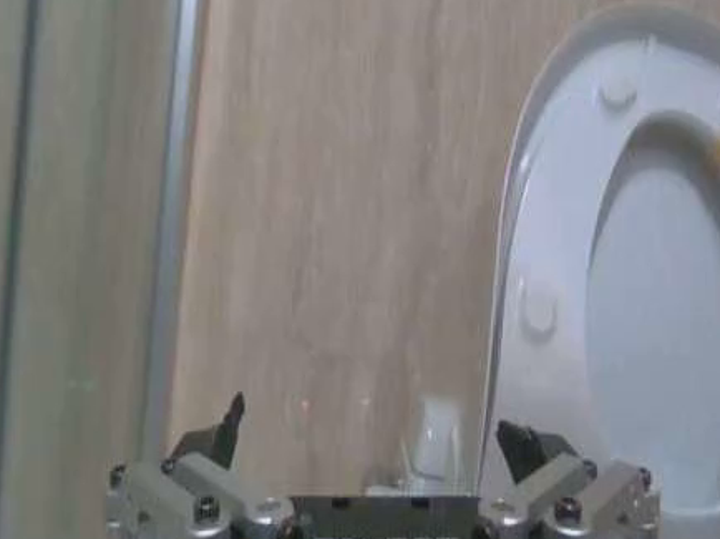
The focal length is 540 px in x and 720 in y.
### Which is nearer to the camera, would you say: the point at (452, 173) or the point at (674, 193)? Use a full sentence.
When the point at (452, 173) and the point at (674, 193) are compared by distance to the camera, the closer is the point at (674, 193).

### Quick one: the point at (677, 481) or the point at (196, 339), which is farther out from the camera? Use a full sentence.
In this photo, of the point at (196, 339) and the point at (677, 481), the more distant one is the point at (196, 339).

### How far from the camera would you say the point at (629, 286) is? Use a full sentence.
The camera is separated from the point at (629, 286) by 58.6 cm.

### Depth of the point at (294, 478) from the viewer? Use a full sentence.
From where the picture was taken, the point at (294, 478) is about 81.2 cm away.

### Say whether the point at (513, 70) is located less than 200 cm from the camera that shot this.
yes

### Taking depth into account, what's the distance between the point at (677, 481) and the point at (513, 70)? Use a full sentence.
The point at (513, 70) lies at a distance from the point at (677, 481) of about 48.9 cm.

